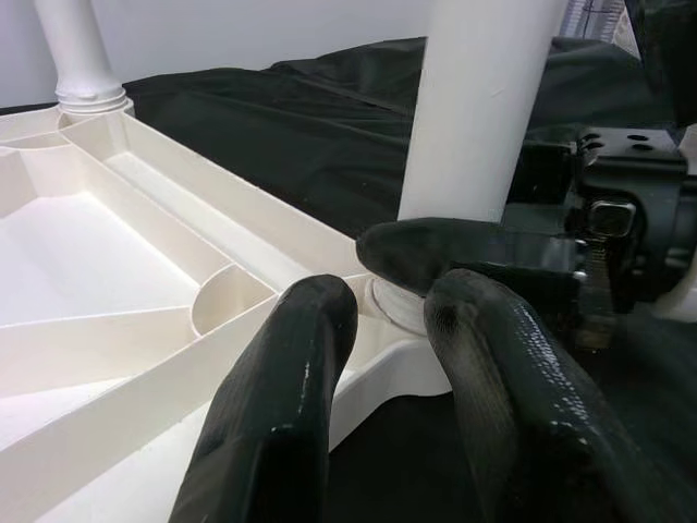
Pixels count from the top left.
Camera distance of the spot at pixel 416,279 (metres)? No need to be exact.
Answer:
0.15 metres
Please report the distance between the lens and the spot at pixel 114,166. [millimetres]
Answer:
348 millimetres
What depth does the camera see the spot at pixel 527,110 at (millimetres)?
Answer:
143 millimetres
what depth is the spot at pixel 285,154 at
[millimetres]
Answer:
401 millimetres
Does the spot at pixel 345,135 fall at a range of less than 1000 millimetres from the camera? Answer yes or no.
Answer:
yes
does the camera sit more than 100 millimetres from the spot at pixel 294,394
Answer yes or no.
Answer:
no
